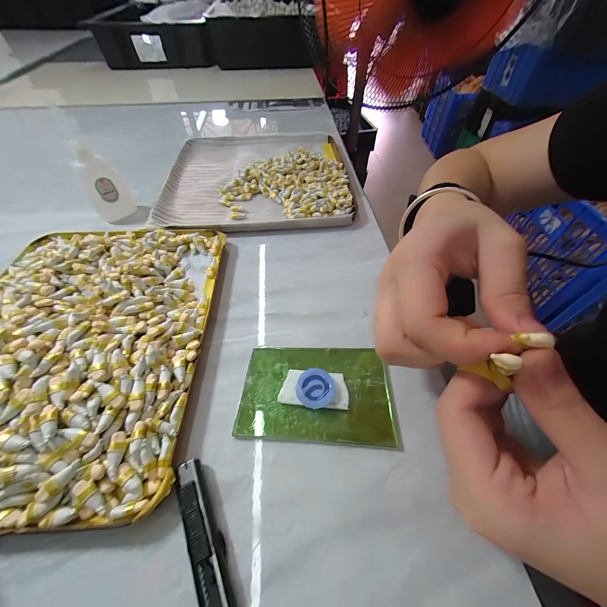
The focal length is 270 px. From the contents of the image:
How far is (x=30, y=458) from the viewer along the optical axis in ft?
0.484

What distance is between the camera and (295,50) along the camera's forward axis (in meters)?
0.654

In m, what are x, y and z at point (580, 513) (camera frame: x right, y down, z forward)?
(0.100, 0.076, 0.096)

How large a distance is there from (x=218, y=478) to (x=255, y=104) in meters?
0.660

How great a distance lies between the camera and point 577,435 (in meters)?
0.101

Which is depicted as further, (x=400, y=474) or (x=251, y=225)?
(x=251, y=225)

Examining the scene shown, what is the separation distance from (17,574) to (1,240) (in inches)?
12.72

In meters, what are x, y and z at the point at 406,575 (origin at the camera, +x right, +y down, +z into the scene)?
(0.052, 0.138, 0.136)

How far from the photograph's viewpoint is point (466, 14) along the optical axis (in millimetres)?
583

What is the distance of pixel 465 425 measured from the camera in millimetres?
113

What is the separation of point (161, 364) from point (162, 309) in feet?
0.167

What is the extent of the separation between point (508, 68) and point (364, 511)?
207.4cm

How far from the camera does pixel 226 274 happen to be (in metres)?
0.263

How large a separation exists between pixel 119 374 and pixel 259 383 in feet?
0.297

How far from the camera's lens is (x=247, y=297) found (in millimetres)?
248

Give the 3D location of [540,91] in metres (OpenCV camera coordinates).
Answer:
(1.250, -1.116, 1.404)

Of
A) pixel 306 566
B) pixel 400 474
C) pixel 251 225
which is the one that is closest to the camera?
pixel 306 566

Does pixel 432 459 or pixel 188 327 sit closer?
pixel 432 459

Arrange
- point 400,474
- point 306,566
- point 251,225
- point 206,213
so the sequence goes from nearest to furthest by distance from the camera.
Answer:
1. point 306,566
2. point 400,474
3. point 251,225
4. point 206,213

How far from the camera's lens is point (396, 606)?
0.423 feet

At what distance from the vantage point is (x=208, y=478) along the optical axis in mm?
161

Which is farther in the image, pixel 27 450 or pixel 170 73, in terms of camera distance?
pixel 170 73

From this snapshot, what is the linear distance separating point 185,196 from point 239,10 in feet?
3.022
